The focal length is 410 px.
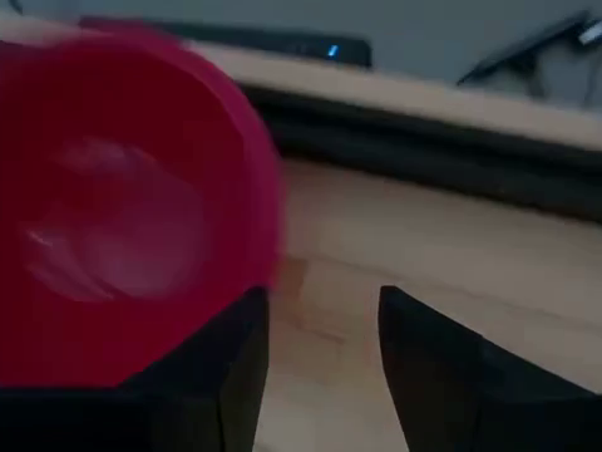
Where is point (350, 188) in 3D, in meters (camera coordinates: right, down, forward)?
(0.019, -0.014, 0.159)

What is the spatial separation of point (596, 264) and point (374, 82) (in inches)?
3.91

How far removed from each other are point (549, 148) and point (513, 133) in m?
0.012

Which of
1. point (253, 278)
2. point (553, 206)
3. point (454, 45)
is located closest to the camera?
point (253, 278)

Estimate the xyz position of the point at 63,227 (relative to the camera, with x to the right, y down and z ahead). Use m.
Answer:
(-0.091, 0.001, 0.152)

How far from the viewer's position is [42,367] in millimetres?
129

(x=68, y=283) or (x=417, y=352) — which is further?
(x=68, y=283)

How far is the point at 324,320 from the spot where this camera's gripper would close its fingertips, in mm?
46

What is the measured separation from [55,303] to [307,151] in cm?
10.8

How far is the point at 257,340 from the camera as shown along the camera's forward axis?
80 mm

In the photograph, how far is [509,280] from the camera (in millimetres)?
145

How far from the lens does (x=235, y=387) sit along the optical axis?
0.064 metres

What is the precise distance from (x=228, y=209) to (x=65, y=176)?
6.5cm

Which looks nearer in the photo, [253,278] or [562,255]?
[253,278]

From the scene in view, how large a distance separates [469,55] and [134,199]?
14.0cm

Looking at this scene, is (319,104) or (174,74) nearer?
(174,74)

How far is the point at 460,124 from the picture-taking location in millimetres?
142

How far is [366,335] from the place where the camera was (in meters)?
0.149

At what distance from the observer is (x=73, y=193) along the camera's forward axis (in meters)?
0.153

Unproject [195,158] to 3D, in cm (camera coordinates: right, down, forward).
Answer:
(-3.8, -2.4, 14.6)

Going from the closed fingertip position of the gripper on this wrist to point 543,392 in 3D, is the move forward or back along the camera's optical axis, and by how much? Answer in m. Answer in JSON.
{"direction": "back", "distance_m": 0.055}

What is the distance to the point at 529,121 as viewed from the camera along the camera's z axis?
14.0 centimetres

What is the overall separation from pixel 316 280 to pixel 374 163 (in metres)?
0.048

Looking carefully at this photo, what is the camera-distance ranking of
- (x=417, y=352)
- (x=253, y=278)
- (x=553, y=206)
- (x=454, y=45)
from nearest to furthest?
(x=417, y=352), (x=253, y=278), (x=553, y=206), (x=454, y=45)

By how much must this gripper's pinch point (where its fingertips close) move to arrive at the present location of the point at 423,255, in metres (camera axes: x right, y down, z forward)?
(0.038, -0.008, 0.042)

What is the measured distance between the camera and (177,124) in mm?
141

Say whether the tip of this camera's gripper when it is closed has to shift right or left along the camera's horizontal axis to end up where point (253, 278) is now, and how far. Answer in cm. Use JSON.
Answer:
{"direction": "left", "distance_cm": 2.0}
